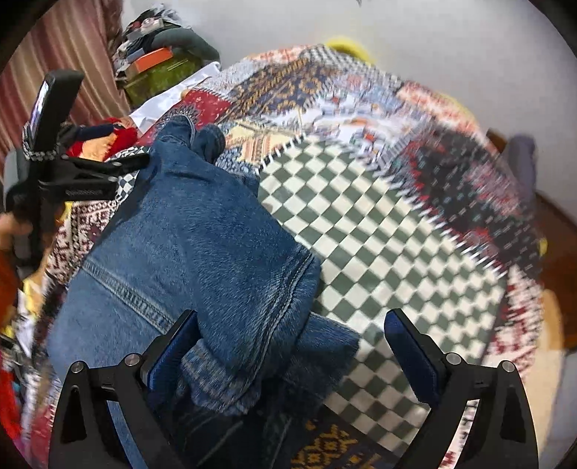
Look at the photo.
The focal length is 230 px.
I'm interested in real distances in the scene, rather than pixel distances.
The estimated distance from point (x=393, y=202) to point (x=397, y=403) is 0.177 m.
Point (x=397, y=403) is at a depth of 0.120 m.
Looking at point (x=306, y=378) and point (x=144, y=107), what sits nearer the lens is point (x=306, y=378).
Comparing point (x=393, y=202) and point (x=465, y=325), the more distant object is point (x=393, y=202).
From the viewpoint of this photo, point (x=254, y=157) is 0.227 m away.
